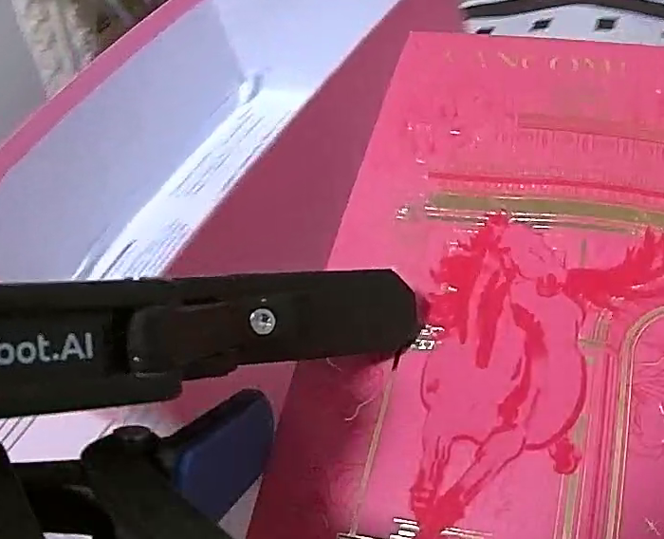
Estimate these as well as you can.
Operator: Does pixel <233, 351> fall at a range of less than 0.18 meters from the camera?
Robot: yes
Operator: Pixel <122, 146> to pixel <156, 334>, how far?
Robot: roughly 0.390 meters
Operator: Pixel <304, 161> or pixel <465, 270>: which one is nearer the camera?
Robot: pixel <465, 270>
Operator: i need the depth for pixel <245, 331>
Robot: roughly 0.118 meters
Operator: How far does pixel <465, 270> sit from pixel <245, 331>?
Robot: roughly 0.058 meters
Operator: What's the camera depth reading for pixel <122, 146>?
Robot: roughly 0.462 meters
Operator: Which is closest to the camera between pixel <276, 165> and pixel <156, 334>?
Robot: pixel <156, 334>
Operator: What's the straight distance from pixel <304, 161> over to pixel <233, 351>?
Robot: roughly 0.194 meters
